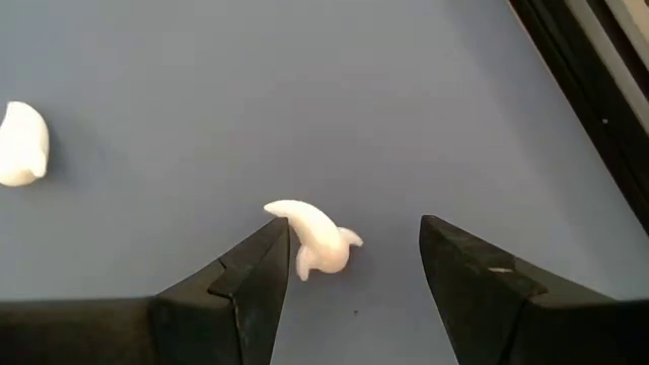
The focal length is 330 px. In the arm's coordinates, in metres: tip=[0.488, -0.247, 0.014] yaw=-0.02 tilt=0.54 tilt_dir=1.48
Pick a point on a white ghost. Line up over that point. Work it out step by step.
White ghost: at (328, 239)
Where the gripper would land: (352, 237)
Offset right in the image ≈ -0.009 m
Offset up in the image ≈ -0.001 m
Image right, in the arm's axes = (cos(yaw), sin(yaw)) = (cos(-0.02), sin(-0.02)) = (1.000, -0.020)
Image up, in the arm's axes = (-sin(yaw), cos(yaw)) = (0.020, 1.000)
Move = offset right · image right + offset up · image up = -0.009 · (1.000, -0.020) + (-0.001) · (0.020, 1.000) = (-0.009, -0.001) m
New position = tip + move = (0.488, -0.247) + (-0.009, -0.001) = (0.479, -0.248) m
Distance to move = √((-0.009)² + (-0.001)²) = 0.009 m
Lined up before the move (within 0.02 m)? 0.009 < 0.02, so yes
